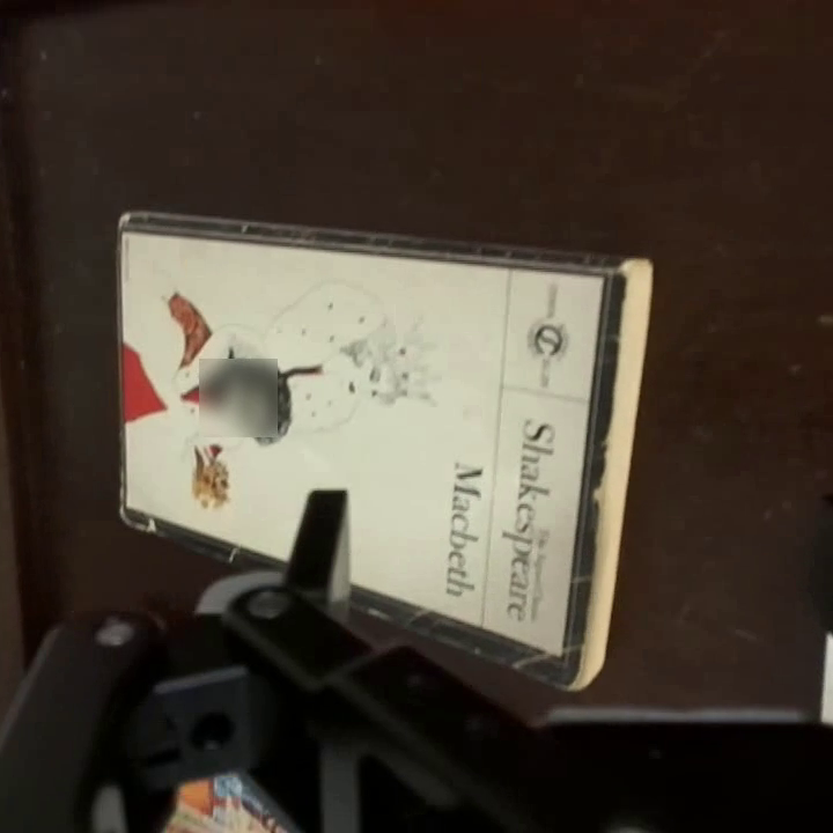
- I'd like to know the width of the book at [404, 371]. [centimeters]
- 11.0cm.
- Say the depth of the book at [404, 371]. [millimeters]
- 238mm.
